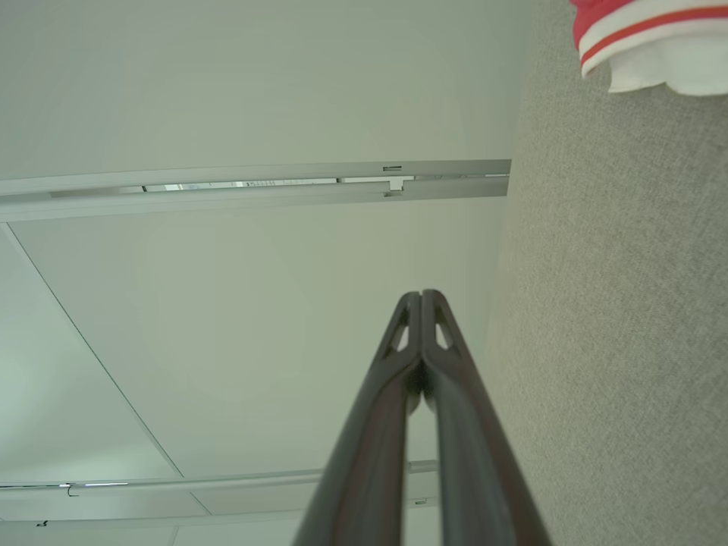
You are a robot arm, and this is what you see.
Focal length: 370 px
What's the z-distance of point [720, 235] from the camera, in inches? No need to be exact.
Roughly 5in.
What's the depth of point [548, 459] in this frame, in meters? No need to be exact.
It's roughly 0.29m from the lens.
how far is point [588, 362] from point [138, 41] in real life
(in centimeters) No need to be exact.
Around 65cm, point to point.
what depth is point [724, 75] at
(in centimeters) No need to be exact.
It's about 10cm away.
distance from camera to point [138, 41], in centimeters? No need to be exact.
Depth: 52cm.
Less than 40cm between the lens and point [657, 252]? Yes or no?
yes
